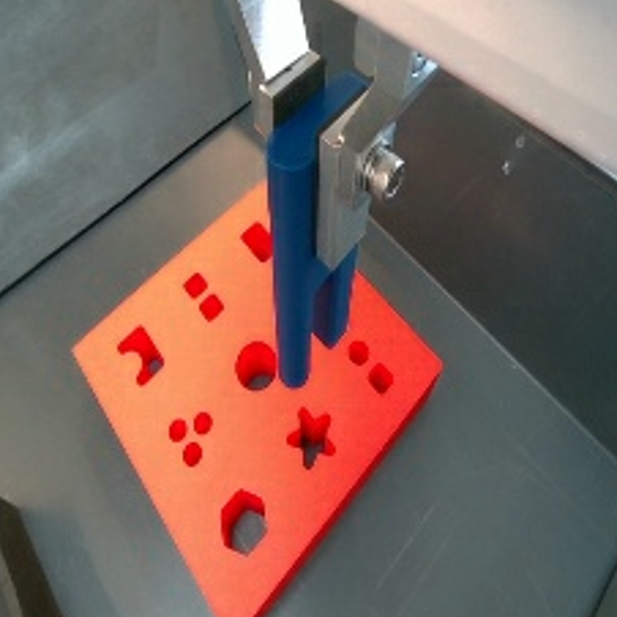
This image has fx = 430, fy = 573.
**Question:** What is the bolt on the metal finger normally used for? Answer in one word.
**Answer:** Fastening

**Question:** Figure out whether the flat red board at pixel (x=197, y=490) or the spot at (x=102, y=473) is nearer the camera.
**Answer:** flat red board at pixel (x=197, y=490)

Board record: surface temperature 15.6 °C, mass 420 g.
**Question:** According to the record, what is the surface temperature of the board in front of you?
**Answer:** 15.6 °C

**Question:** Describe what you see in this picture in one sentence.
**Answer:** A metal gripper holds a blue pronged piece above a red-orange board with holes of various shapes, which lies on a grey surface.

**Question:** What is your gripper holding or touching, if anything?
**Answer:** It is holding a blue piece with prongs.

